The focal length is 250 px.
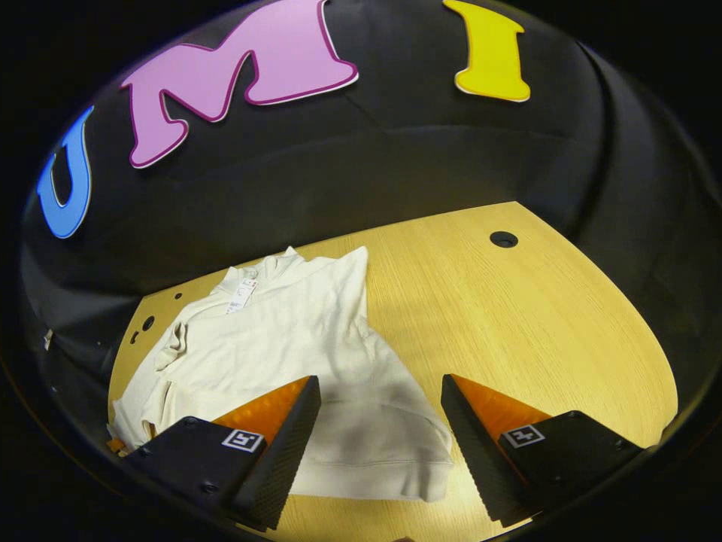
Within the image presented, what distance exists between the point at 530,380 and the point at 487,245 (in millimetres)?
276

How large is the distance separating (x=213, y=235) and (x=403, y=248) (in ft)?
1.21

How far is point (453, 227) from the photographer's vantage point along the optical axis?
17.74 inches

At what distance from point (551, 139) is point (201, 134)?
0.68 metres

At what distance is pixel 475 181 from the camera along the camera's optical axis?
0.43 m

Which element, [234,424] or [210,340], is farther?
[210,340]

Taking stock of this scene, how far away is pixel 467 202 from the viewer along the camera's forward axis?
0.48 m

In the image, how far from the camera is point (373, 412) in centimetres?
21.3

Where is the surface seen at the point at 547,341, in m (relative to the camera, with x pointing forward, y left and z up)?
(0.228, -0.235, -0.100)

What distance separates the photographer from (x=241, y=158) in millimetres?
297

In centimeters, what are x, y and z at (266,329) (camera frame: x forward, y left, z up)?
(33.1, 14.1, -9.6)

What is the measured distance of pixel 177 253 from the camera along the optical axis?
0.42m

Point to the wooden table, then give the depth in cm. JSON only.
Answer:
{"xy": [533, 323], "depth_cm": 25.4}

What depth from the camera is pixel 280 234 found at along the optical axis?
0.46 metres

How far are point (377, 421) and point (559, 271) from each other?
37.7cm

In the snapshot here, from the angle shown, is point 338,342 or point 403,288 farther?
point 403,288

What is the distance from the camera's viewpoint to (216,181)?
31.6 cm

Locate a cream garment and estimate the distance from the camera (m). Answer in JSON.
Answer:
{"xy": [285, 354], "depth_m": 0.286}

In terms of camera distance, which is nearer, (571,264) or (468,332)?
(468,332)
